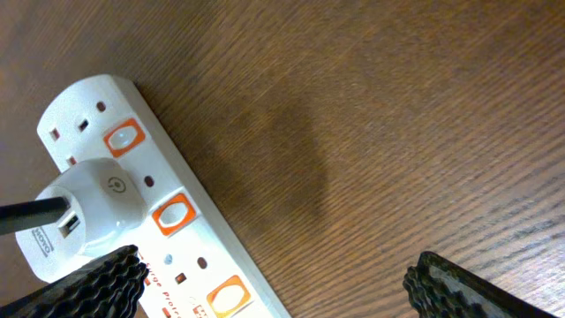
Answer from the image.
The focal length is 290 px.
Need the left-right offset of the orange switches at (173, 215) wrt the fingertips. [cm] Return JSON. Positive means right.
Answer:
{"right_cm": -5.9}
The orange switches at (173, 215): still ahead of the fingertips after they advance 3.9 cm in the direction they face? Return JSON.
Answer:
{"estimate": true}
